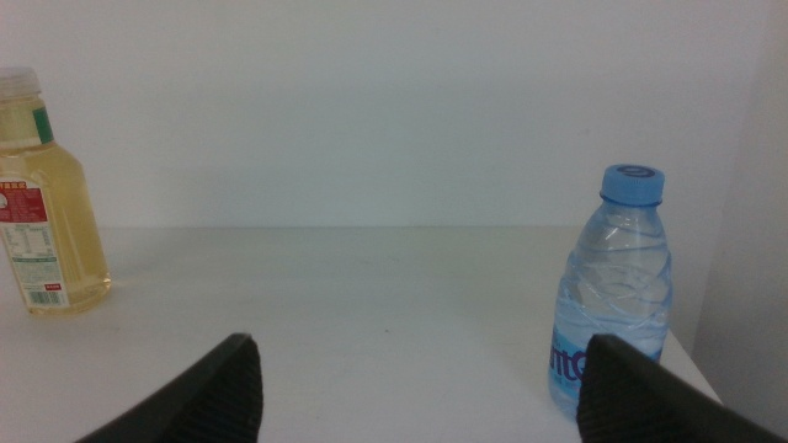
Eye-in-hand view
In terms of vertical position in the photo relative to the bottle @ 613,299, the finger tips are further down.
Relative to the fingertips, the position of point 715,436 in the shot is lower.
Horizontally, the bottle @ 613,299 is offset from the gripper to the right.
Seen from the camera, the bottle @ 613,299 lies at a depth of 12.5 in.
